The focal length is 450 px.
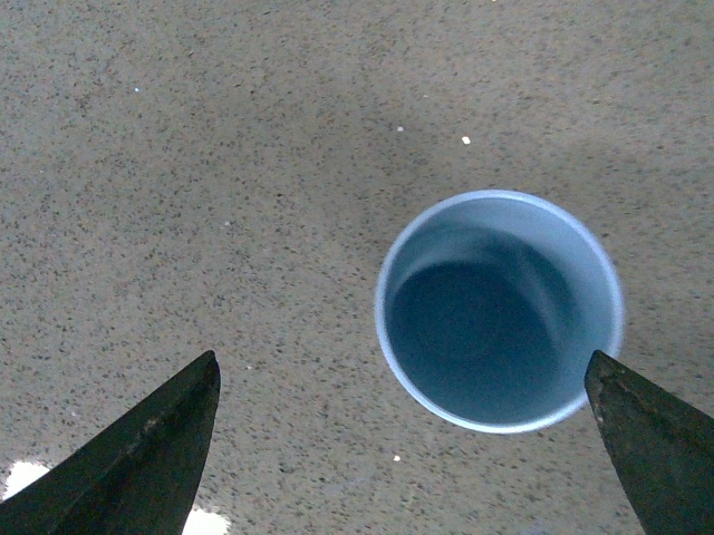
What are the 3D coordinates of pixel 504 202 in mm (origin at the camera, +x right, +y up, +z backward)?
(50, 24, -149)

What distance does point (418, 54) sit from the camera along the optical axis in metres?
0.268

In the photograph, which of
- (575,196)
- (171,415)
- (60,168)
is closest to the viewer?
(171,415)

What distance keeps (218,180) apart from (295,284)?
80 mm

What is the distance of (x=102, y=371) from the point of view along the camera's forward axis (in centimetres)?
25.3

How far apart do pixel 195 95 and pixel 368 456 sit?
0.780 ft

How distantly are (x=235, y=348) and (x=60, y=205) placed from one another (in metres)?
0.145

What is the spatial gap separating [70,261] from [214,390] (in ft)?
0.731

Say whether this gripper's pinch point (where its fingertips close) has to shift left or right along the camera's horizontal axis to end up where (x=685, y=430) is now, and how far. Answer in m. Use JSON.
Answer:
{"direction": "right", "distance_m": 0.046}

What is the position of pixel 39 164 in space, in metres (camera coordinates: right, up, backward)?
(-0.202, 0.070, -0.280)

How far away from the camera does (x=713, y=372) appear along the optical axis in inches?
8.75

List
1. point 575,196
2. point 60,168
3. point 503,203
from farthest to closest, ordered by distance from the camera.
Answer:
1. point 60,168
2. point 575,196
3. point 503,203

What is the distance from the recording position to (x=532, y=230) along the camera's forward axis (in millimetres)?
162

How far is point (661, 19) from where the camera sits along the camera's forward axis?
25.7cm

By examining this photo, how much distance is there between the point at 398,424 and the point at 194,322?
0.127m

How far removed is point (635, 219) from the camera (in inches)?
9.42

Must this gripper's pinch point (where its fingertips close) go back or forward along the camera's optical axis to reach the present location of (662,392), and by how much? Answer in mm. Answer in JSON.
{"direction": "back", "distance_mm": 18}

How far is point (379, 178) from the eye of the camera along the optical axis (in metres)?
0.257

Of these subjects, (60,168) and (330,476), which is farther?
(60,168)

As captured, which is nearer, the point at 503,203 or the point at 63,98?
the point at 503,203

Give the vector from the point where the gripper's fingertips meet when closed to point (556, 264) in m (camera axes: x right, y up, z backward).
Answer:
(0.067, 0.025, -0.067)

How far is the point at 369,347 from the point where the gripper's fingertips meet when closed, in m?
0.141

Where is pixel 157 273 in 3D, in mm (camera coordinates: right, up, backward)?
(-116, 0, -260)

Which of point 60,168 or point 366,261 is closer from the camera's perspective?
point 366,261

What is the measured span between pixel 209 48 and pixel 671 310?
0.309 meters

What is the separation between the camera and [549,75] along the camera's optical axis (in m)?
0.258

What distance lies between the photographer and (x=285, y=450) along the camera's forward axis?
0.237 meters
